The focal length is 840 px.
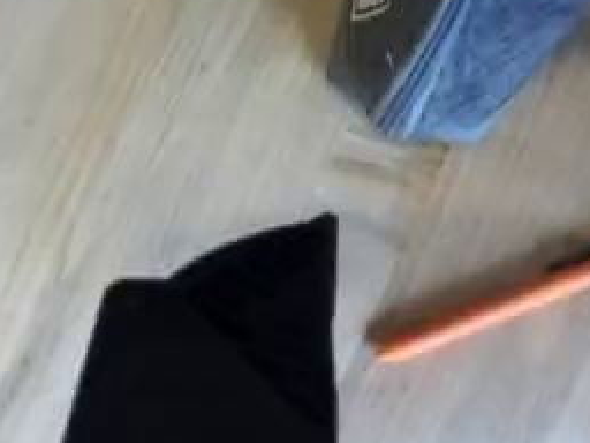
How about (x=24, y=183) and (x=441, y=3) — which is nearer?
(x=441, y=3)

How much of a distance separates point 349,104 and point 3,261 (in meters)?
0.172

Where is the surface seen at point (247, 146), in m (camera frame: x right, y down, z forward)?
(-0.021, -0.034, 0.383)

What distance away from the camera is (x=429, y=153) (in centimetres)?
37.4

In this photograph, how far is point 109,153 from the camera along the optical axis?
38.9 centimetres

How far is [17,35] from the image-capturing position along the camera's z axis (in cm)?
39.8

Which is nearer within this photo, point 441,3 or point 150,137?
point 441,3

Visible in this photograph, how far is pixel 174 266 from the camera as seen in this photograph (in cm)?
38.1

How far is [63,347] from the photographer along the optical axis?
0.384 meters

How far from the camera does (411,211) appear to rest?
373mm

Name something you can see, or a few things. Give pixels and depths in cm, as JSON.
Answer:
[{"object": "pen", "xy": [535, 294], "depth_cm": 35.7}]

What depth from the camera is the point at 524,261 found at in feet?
1.202

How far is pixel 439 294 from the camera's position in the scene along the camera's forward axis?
1.211ft

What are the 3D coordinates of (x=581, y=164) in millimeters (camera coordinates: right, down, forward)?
(128, -25, 367)

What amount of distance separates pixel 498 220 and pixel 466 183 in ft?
0.071

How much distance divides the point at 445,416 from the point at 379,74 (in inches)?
5.94

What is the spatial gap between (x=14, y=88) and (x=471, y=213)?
21.7 cm

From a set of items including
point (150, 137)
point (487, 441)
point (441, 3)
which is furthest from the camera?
point (150, 137)
